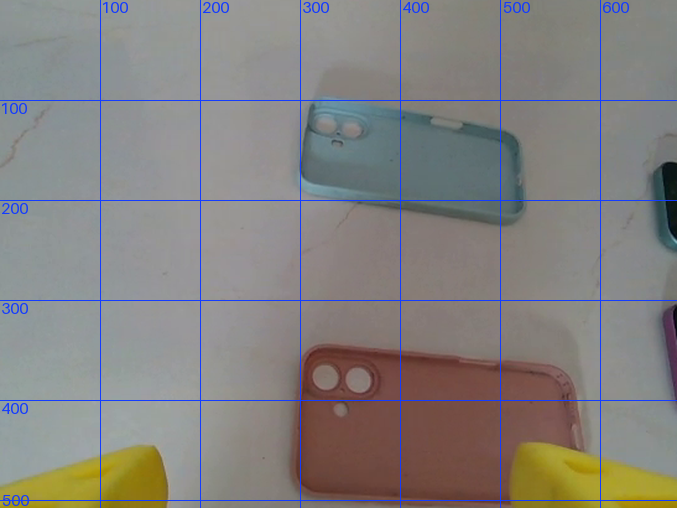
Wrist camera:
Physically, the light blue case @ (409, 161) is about 0.15 m in length.
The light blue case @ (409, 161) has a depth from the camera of 0.32 m.
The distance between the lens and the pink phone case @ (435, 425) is 0.25 m.
